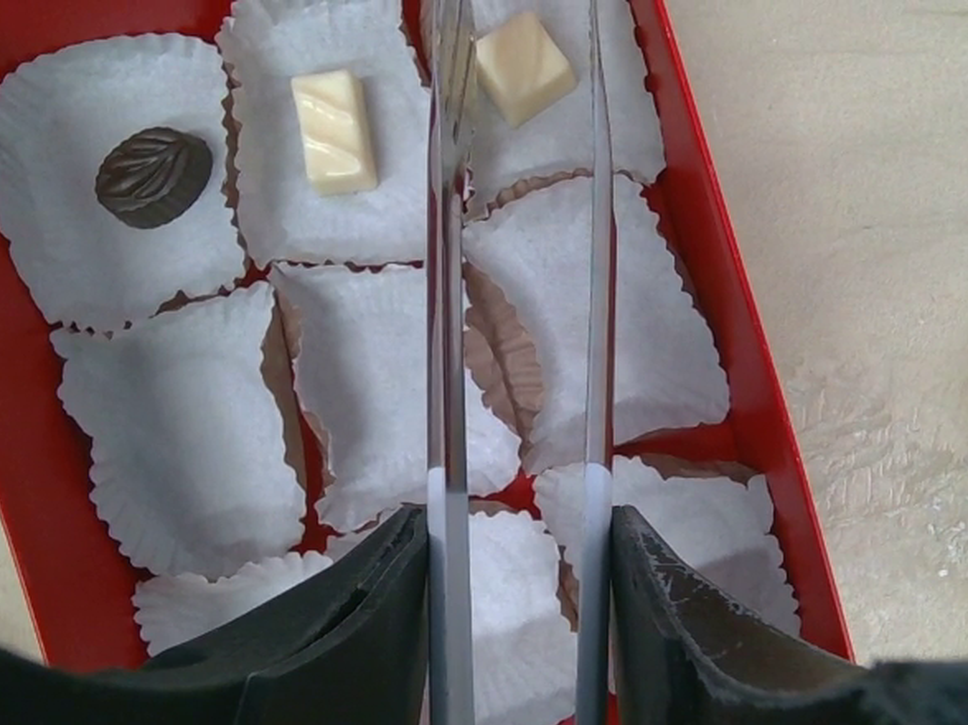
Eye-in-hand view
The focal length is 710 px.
<question>Someone behind the camera is looking at the white square. Which way should they turn their head to see the white bar, right or left? Return JSON.</question>
<answer>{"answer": "left"}</answer>
<question>If the two objects switched spots, which would shift right in the camera's view, the white square or the white bar? Return JSON.</question>
<answer>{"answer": "the white bar"}</answer>
